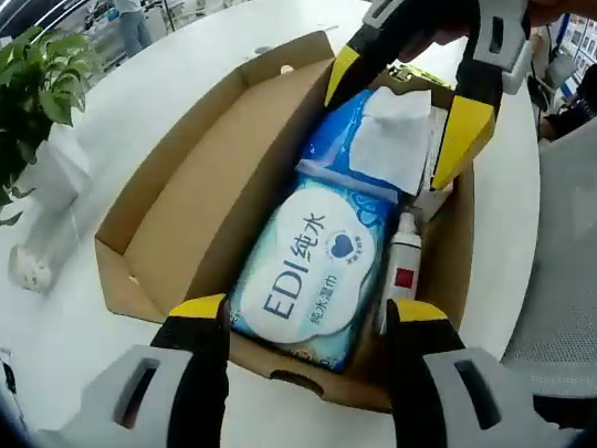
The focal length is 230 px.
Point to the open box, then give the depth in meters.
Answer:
(177, 205), 0.188 meters

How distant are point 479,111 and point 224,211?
149 mm

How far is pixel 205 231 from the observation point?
0.141m

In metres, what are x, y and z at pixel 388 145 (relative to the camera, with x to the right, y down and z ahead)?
(0.077, -0.065, 0.181)

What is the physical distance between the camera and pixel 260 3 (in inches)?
24.88

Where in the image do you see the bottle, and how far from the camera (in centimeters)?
[405, 260], 17.8 centimeters

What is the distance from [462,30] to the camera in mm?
95

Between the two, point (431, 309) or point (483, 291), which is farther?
point (483, 291)

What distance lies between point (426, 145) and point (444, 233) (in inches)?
3.12

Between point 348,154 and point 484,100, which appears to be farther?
point 348,154

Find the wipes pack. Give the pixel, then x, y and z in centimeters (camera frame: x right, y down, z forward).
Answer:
(310, 271), at (0.7, 3.1, 14.9)

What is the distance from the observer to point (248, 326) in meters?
0.141

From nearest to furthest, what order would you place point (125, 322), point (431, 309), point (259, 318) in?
1. point (431, 309)
2. point (259, 318)
3. point (125, 322)

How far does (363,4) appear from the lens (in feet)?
1.889

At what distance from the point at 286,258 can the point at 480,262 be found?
21.0 centimetres

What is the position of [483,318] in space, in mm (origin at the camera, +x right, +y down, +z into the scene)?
(189, 104, 172)

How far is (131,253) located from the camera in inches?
7.49

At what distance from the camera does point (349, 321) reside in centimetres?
13.9

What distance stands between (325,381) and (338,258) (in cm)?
7.9

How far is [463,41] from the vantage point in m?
0.444
